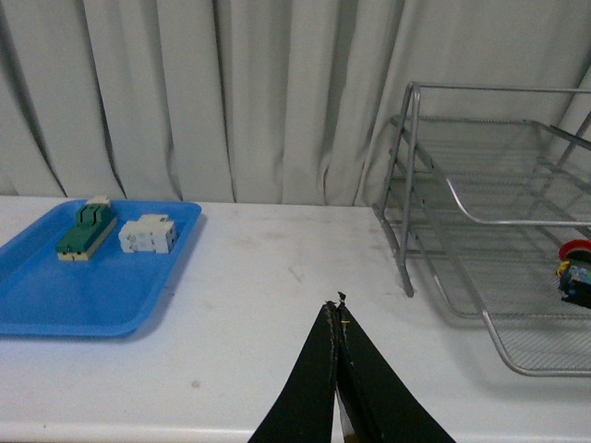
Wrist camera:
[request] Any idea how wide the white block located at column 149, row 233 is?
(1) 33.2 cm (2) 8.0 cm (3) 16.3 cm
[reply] 2
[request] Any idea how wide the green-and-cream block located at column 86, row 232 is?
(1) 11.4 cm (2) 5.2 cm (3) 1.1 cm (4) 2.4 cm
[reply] 2
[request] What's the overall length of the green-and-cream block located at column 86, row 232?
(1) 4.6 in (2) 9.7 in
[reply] 1
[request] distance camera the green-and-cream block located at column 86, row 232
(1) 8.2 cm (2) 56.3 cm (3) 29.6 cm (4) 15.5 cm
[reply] 2
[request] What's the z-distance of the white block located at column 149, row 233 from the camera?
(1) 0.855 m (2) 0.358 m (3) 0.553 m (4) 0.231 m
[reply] 3
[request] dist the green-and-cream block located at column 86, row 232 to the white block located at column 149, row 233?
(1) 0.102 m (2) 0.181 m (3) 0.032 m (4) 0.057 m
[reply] 1
